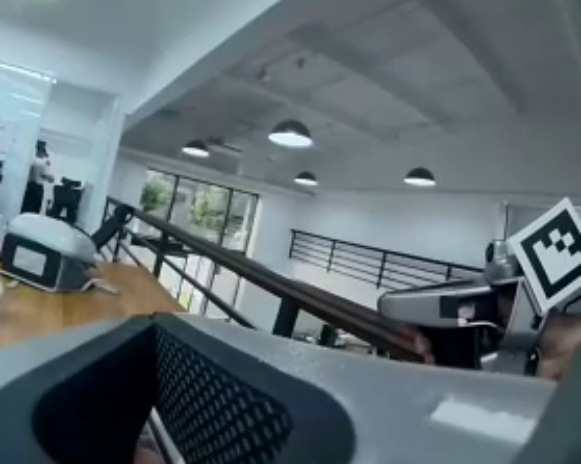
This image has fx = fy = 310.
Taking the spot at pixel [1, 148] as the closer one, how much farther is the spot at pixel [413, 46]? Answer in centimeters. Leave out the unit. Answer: 132
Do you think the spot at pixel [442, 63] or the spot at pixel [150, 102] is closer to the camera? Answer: spot at pixel [150, 102]
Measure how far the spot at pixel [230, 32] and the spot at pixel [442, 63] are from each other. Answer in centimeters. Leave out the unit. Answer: 366
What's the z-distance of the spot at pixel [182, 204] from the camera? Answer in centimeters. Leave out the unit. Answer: 718
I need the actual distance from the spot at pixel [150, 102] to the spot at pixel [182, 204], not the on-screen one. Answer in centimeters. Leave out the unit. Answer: 447
